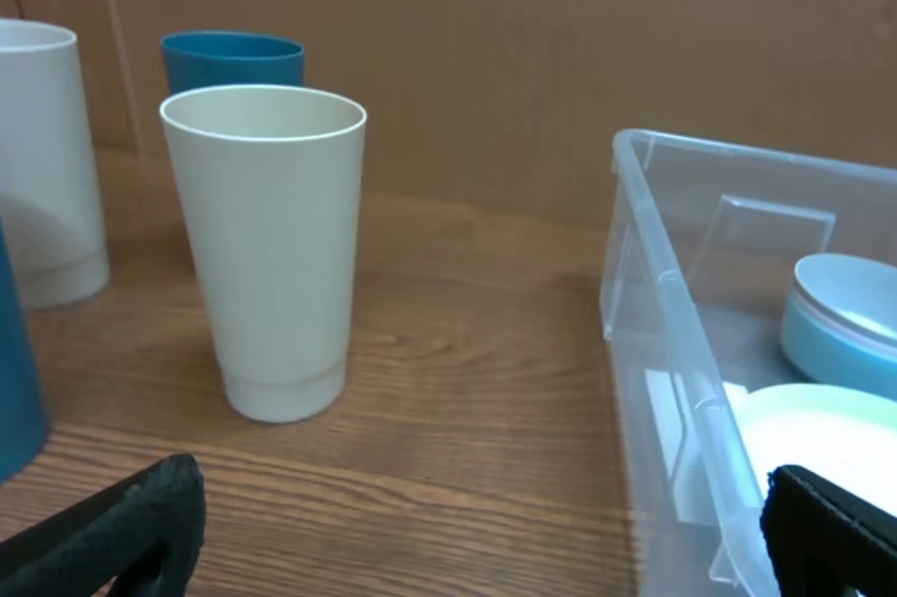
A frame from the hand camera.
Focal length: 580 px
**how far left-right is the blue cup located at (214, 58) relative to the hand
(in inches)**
left: 6.5 inches

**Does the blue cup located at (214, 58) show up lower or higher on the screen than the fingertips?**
higher

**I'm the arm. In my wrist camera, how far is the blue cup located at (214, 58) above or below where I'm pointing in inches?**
up: 1.7 inches

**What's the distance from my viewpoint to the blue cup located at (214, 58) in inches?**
roughly 13.5 inches

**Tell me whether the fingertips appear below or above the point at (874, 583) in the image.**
above

